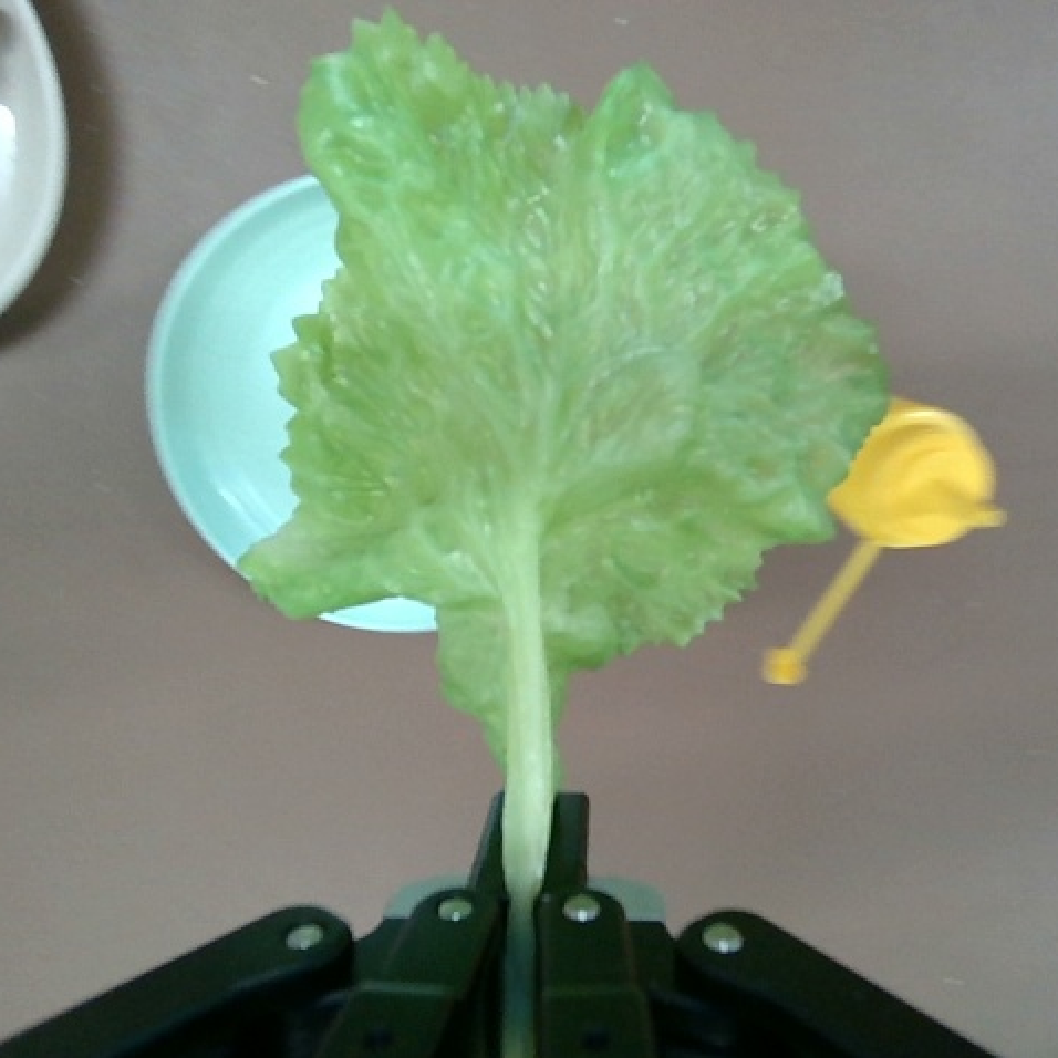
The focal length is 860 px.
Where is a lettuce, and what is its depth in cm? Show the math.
Location: (583, 377)
Endpoints: (316, 614), (716, 121)
Size in pixels = sqrt((716 - 316)**2 + (614 - 121)**2) = 635 px
Real size ~ 10.9 cm
Distance = focal length * real size / size in pixels = 860 * 10.9 / 635 = 14.8 cm
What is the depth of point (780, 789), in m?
0.480
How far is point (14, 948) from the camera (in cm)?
44.9
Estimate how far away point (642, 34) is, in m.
0.351
